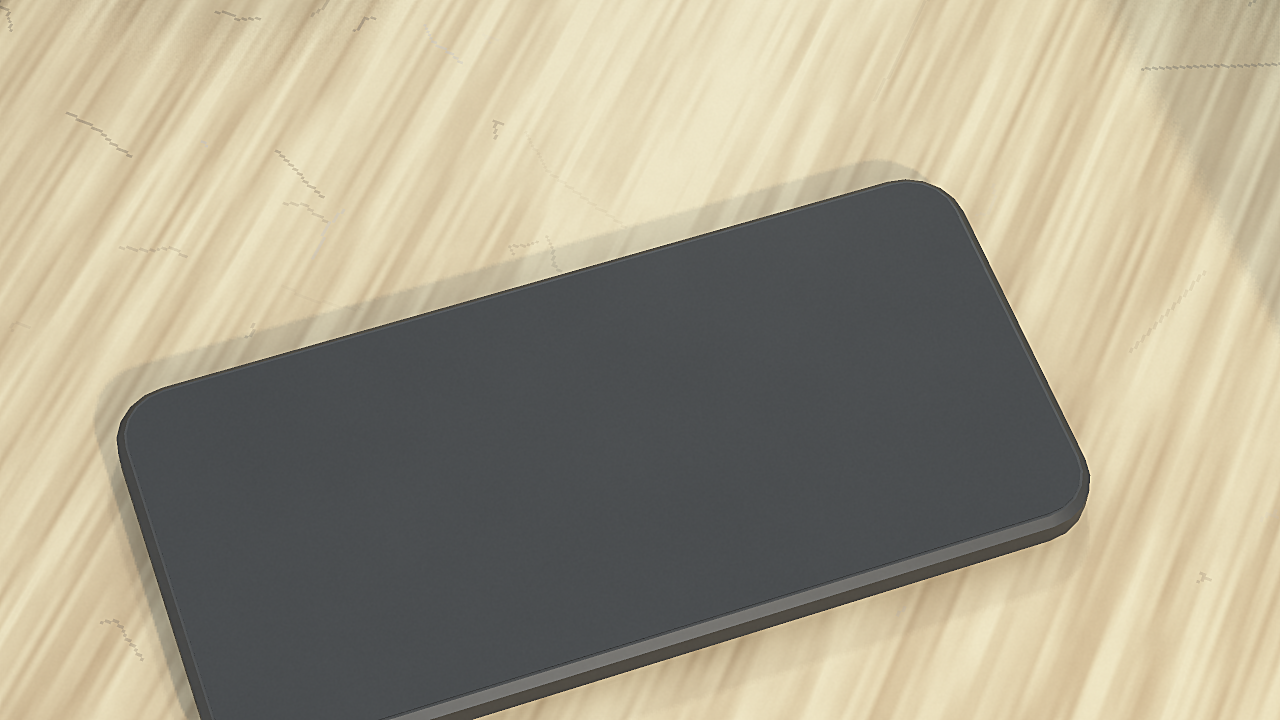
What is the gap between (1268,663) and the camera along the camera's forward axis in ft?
1.89

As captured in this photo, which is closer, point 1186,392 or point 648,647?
point 648,647

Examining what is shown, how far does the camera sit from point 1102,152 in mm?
633

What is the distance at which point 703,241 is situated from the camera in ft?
2.00

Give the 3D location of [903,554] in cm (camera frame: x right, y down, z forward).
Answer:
(4.6, 3.4, 57.6)

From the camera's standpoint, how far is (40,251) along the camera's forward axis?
0.62 metres

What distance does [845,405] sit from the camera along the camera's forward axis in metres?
0.59

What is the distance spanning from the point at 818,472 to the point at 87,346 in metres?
0.14

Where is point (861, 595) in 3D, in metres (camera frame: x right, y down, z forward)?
(0.038, 0.041, 0.578)

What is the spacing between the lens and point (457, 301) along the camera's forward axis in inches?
24.09

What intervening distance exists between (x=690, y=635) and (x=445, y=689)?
0.141 ft

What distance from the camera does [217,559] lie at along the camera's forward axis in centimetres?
57.3

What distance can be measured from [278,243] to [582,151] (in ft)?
0.20

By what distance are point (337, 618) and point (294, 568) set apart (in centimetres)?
1.2

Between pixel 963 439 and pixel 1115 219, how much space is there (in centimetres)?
6.3

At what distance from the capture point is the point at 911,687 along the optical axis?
0.57 metres

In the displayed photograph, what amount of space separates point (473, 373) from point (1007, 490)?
9.7 cm

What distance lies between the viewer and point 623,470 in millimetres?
584

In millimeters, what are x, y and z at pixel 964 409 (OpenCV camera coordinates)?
(58, 9, 592)
